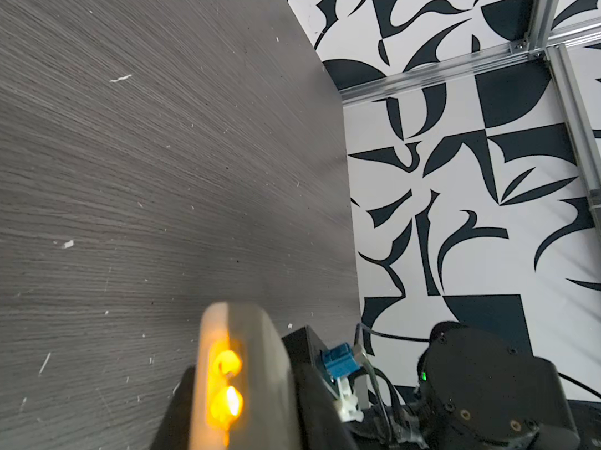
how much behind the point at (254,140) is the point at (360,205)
About 49.4 centimetres
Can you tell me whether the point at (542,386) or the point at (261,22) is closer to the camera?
The point at (542,386)
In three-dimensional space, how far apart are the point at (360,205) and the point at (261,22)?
About 52.3 centimetres
